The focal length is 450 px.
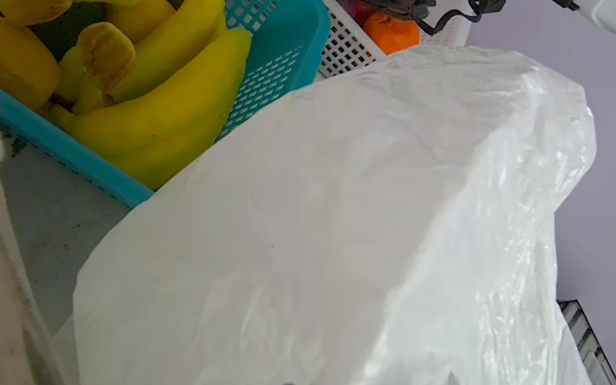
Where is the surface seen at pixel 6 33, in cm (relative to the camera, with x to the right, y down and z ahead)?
(-18.3, -9.1, 26.8)

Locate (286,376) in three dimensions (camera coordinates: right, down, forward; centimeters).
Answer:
(-0.5, 3.8, 10.5)

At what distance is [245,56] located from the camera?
0.360m

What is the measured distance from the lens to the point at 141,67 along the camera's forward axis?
0.316m

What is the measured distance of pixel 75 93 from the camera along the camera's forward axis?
30.6 cm

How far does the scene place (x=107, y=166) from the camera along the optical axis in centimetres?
26.4

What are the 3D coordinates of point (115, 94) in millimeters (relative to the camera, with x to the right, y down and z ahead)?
(-135, -65, 314)

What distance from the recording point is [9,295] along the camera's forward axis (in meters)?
0.108

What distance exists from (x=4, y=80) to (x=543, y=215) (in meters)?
0.293

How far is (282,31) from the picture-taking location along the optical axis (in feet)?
1.427

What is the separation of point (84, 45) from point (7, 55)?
0.043m

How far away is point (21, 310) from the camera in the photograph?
0.352 feet

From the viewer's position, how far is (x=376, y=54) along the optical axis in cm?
45.0

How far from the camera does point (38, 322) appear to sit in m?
0.107
